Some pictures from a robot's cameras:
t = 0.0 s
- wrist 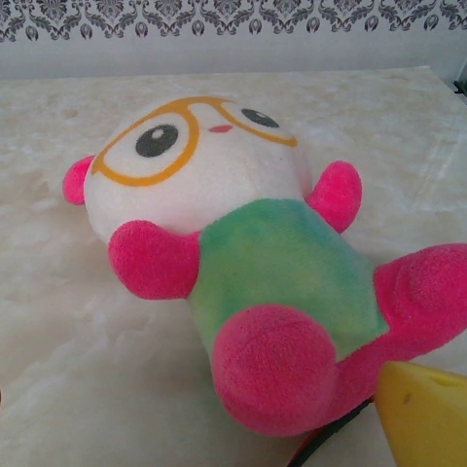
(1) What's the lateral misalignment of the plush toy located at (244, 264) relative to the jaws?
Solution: right: 0.9 inches
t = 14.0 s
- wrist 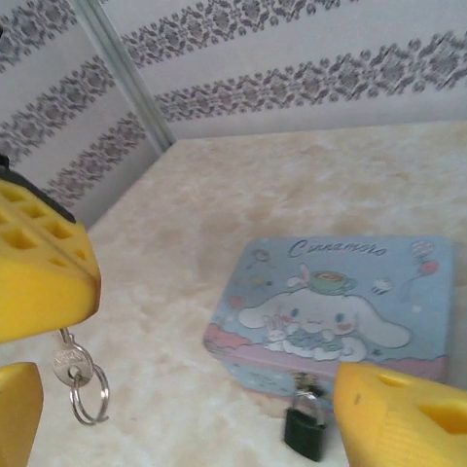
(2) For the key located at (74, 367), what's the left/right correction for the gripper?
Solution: left: 1.6 inches
